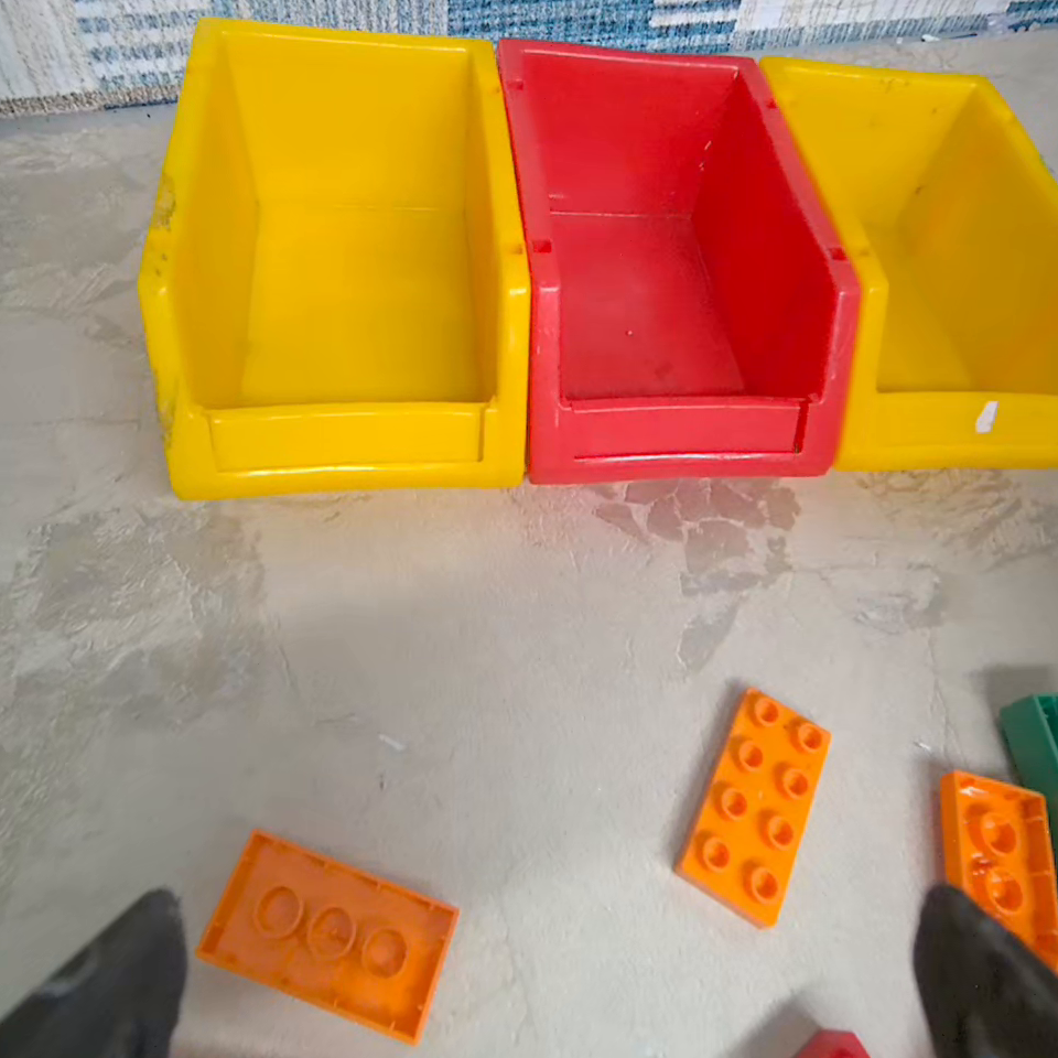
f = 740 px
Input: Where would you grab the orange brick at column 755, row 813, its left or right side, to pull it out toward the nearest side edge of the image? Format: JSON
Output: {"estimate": "right"}
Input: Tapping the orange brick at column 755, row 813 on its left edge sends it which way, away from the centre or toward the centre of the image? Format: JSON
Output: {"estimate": "away from the centre"}
